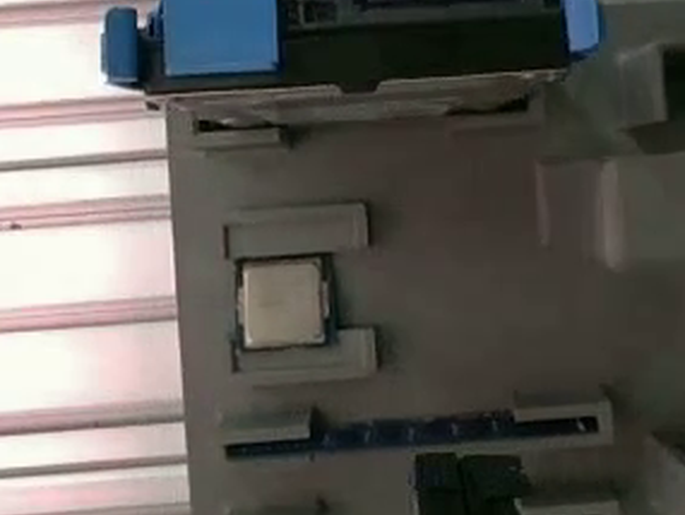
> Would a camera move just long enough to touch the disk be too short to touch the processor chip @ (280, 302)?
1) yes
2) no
1
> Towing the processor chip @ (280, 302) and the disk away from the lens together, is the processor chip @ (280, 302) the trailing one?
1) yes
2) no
2
